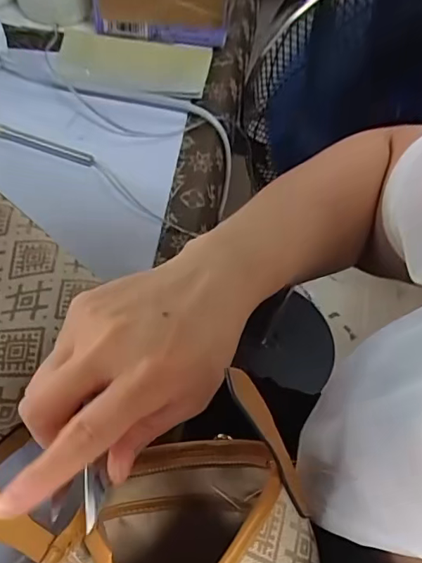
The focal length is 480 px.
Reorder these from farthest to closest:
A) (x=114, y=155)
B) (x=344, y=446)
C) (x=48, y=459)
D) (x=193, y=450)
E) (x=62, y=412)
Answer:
(x=114, y=155) → (x=193, y=450) → (x=344, y=446) → (x=62, y=412) → (x=48, y=459)

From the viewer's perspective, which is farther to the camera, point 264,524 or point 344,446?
point 344,446

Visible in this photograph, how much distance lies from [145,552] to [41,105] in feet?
1.464

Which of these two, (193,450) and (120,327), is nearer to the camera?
(120,327)

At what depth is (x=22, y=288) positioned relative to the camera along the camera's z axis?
32.0 centimetres

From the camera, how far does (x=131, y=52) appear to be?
580 mm

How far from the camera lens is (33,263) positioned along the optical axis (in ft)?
1.095

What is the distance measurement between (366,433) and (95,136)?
39.4 cm

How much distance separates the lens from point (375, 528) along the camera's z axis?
21.0 cm

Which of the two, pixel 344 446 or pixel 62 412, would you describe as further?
pixel 344 446

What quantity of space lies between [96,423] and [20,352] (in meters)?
0.117

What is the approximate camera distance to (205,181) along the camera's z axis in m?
0.494

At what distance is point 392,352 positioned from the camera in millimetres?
272

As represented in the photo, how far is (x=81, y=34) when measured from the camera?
58.3 centimetres

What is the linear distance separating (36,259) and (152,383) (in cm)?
17.0

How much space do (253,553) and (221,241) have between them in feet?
0.543

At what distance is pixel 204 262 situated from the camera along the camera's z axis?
266 millimetres

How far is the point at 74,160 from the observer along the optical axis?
19.46 inches

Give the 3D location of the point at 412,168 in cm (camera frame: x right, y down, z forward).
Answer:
(12.3, -6.0, 35.4)

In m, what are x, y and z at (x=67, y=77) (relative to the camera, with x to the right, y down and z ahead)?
(-0.148, -0.187, 0.546)

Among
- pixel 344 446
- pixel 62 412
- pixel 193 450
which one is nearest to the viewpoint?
pixel 62 412

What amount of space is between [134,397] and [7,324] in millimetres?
135

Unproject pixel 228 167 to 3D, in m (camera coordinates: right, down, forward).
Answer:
(0.013, -0.105, 0.566)
